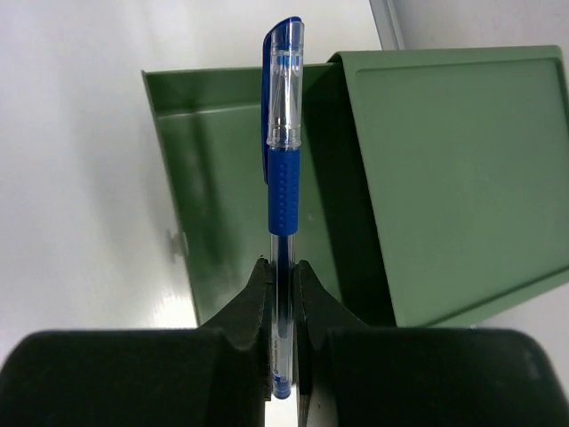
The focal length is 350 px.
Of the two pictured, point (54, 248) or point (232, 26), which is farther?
point (232, 26)

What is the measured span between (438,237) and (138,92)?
12.89 inches

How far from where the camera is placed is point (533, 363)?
3.3cm

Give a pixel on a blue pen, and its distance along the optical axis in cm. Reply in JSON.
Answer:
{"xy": [283, 178], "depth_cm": 11.3}

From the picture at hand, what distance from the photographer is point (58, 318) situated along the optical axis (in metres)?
0.330

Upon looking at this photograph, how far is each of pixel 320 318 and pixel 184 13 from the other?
415 millimetres

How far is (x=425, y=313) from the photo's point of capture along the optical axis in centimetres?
21.3

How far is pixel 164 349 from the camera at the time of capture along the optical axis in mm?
34

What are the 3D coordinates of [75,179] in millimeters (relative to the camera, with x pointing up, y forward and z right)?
(38, 341, -212)

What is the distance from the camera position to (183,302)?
1.218 feet

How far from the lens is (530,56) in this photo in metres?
0.258

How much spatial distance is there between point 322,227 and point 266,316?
17.8 centimetres

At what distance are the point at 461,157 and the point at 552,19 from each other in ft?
0.853

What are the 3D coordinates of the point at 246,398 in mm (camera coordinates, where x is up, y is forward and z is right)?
(-32, 62, -8)

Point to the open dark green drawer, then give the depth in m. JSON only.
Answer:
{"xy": [223, 197], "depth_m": 0.248}

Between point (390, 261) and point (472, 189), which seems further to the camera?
point (472, 189)

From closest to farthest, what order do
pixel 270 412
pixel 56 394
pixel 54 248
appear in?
pixel 56 394 → pixel 54 248 → pixel 270 412

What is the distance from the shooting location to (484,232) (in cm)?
23.5

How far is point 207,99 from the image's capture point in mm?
233
